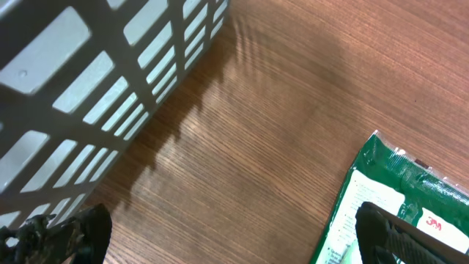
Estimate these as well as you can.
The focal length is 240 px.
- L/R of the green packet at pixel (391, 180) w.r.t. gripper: right
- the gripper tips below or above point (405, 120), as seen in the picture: below
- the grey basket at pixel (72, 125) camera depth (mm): 104
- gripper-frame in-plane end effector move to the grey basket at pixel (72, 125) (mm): 71 to the left / 29 up
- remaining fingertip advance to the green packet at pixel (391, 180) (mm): 117
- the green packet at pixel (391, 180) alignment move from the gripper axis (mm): 153 to the right / 72 down
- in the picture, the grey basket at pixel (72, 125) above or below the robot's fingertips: above
